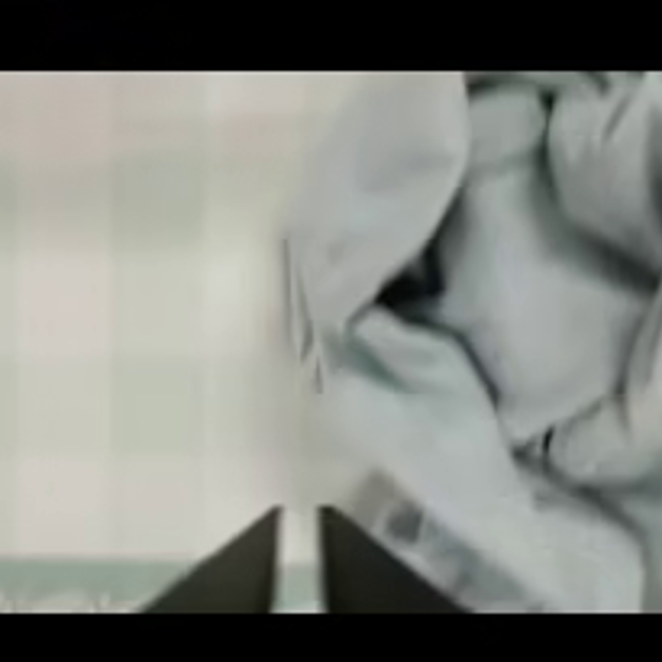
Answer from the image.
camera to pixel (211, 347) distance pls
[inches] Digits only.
11.8

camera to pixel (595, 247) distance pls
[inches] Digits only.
10.6

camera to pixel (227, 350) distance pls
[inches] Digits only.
11.8

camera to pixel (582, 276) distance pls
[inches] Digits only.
10.4

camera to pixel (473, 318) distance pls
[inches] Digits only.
10.4

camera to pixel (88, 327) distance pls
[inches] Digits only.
11.9

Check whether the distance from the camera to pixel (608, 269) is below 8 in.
no

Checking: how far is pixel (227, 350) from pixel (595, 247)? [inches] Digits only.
5.7

